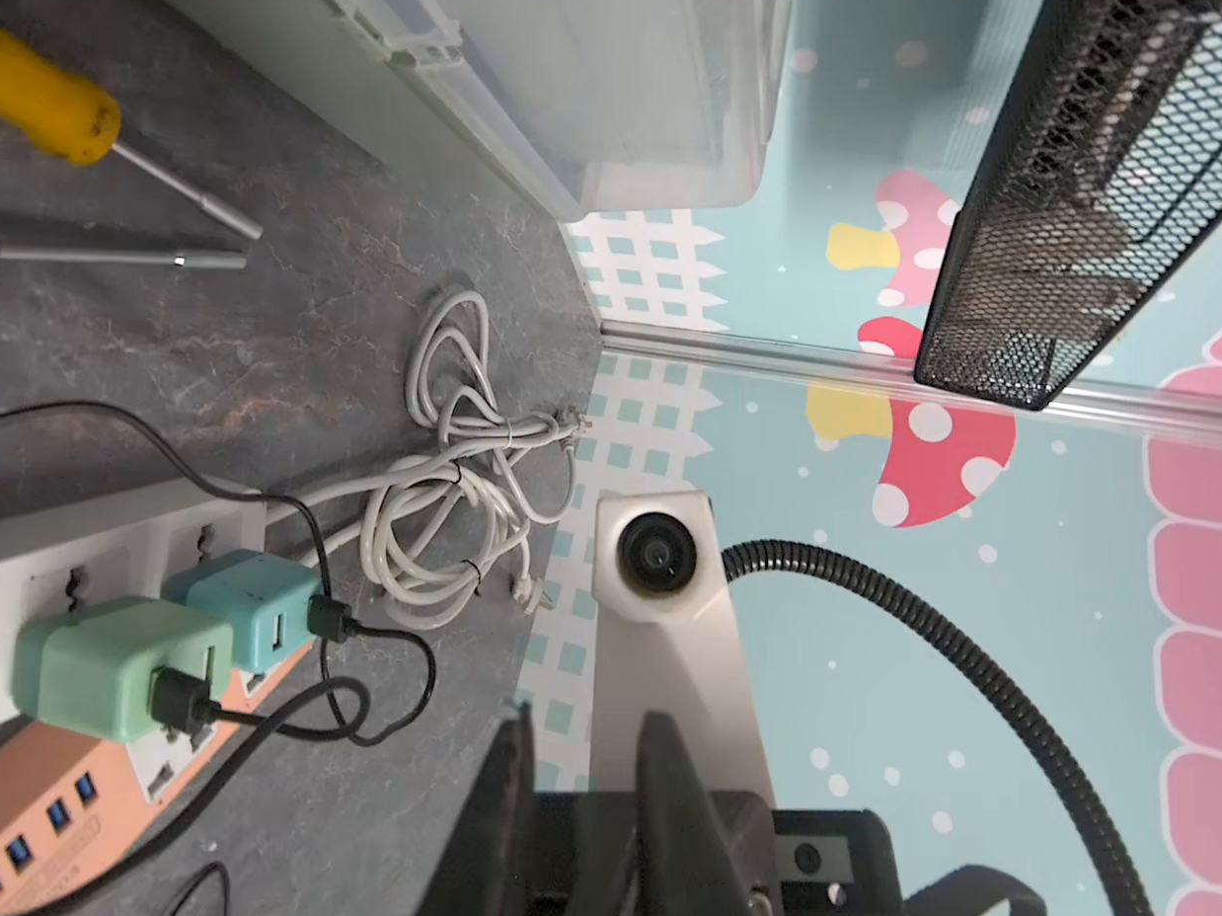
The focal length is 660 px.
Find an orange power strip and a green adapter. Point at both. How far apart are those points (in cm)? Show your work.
Orange power strip: at (35, 822), depth ≈ 21.3 cm
Green adapter: at (88, 658), depth ≈ 19.0 cm
Gap in the image plane ≈ 6.7 cm
Depth gap = 21.3 - 19.0 = 2.3 cm
Total distance = √(gap in the image plane² + depth gap²) = √(6.7² + 2.3²) = 7.1 cm
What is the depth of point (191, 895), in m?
0.318
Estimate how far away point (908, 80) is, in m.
0.478
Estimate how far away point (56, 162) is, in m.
0.220
